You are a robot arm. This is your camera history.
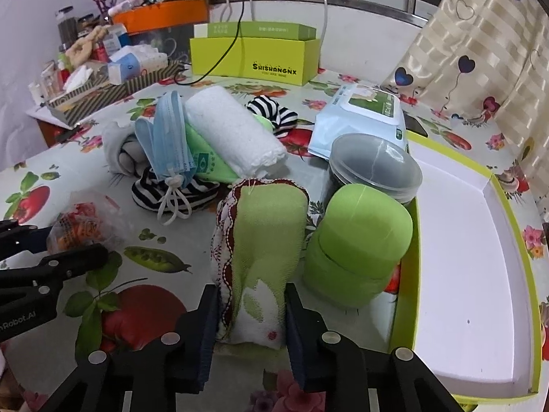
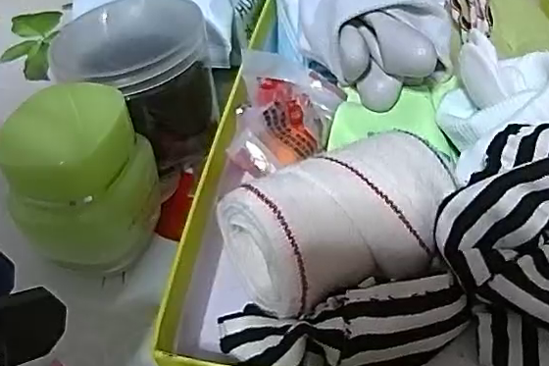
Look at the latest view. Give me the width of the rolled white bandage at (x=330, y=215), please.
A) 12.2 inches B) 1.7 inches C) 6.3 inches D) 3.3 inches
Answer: B
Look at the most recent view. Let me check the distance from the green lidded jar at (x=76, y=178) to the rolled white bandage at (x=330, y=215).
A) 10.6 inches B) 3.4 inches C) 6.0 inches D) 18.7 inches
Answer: B
